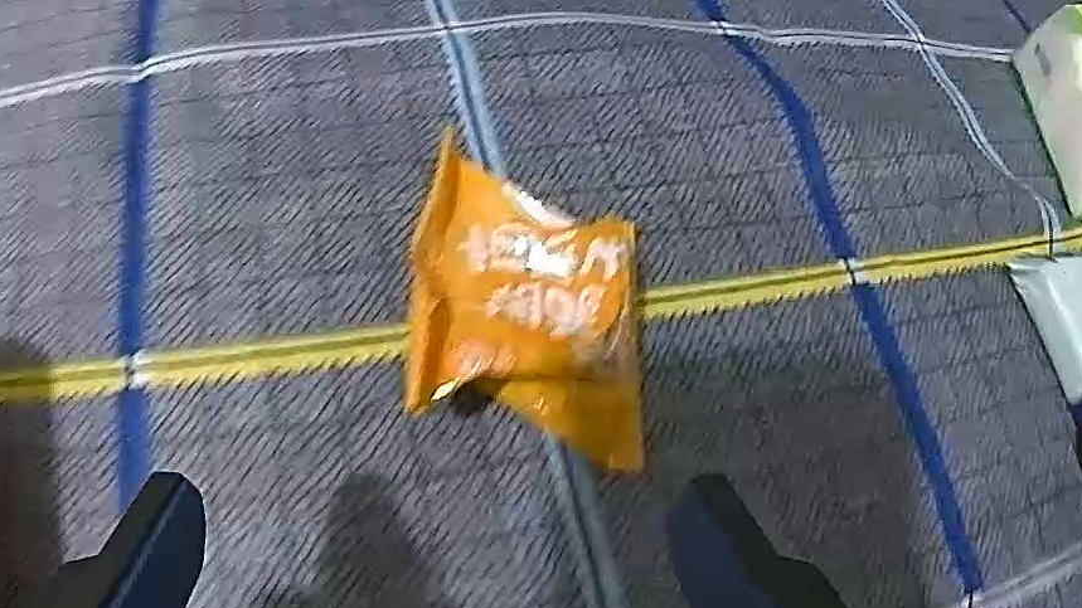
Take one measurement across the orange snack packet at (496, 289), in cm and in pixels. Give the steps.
Real size ~ 5.3 cm
Opposite edges: (410, 264), (635, 330)
Apparent size = sqrt((635 - 410)**2 + (330 - 264)**2) = 234 px
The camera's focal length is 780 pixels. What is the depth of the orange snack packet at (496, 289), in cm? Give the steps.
Distance = focal length * real size / apparent size = 780 * 5.3 / 234 = 17.7 cm
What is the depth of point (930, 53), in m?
0.275
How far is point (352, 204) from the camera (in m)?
0.215
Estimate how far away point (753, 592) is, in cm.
8.1
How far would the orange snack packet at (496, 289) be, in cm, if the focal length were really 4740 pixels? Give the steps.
Distance = focal length * real size / apparent size = 4740 * 5.3 / 234 = 107.4 cm
